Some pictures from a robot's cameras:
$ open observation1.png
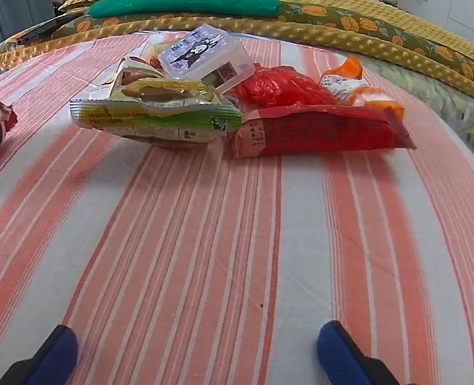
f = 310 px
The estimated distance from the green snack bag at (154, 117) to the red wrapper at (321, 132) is 3.8 inches.
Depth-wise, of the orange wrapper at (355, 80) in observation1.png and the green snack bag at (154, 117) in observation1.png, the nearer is the green snack bag.
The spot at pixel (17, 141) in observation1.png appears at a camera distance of 8.0 inches.
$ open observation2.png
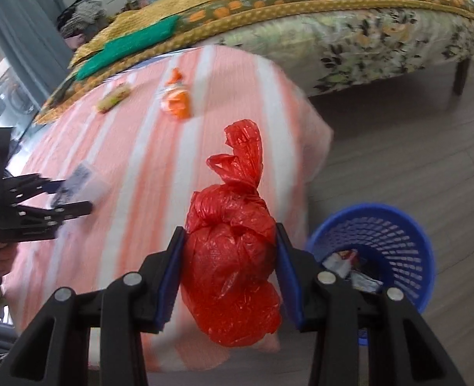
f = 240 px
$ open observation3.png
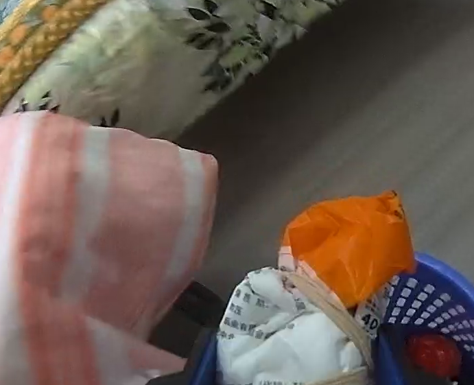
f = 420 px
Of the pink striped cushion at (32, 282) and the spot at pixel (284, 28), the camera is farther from the spot at pixel (284, 28).
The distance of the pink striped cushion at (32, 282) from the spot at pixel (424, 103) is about 28.4 inches.
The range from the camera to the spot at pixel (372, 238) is 4.3 inches.
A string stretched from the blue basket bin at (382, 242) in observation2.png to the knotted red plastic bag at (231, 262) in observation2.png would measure 19.7 inches.
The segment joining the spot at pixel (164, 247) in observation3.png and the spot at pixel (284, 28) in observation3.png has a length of 18.9 inches.
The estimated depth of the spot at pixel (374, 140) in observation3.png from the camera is 29.5 inches.
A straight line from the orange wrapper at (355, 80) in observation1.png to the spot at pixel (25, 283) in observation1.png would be 11.0 inches long.
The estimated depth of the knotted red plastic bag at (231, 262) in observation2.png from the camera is 4.1 inches.
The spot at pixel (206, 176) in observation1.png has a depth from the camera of 6.9 inches.
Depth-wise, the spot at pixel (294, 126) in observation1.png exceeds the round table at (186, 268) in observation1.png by 2.0 inches.
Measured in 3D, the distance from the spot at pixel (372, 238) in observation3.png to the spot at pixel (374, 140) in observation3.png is 26.9 inches.
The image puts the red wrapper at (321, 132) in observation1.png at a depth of 7.1 inches.
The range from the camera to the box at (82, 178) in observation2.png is 10.1 inches.
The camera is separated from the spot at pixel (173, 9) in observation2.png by 28.9 inches.
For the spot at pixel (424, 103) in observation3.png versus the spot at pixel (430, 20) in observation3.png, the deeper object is the spot at pixel (430, 20) in observation3.png.
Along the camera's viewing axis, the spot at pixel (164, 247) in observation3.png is 15.5 inches out.
